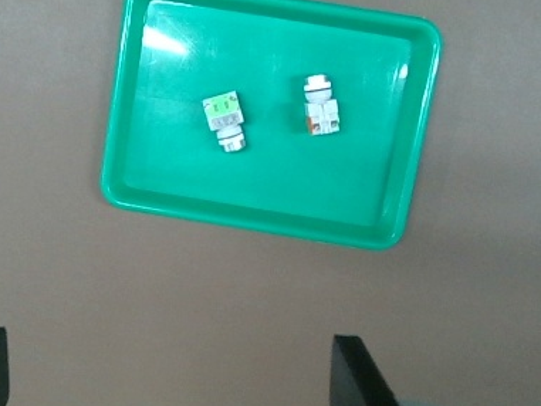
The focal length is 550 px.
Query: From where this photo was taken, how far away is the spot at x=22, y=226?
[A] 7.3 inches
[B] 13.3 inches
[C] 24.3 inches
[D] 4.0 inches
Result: C
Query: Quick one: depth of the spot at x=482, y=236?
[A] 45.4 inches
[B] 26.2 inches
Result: B
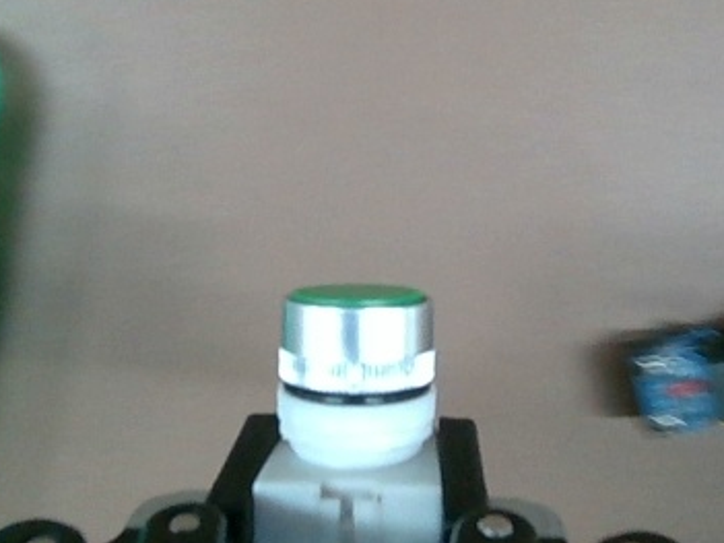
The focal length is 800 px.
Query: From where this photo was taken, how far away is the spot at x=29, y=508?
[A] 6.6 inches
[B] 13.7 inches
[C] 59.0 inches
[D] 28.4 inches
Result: B
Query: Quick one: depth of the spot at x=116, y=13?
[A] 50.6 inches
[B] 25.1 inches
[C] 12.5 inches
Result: C
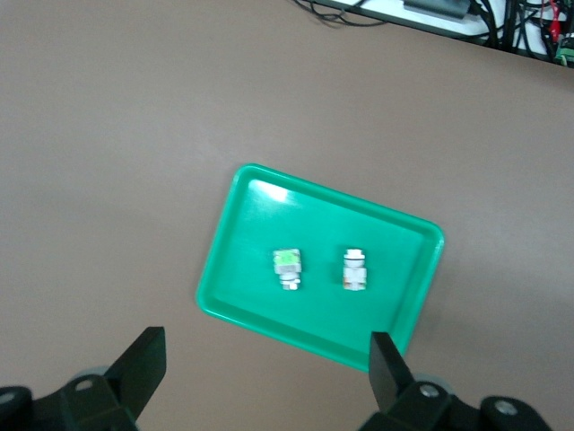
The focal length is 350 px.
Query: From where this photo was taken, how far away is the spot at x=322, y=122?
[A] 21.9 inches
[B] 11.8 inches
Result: A
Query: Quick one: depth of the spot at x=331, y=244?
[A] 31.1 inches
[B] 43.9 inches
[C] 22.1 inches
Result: C
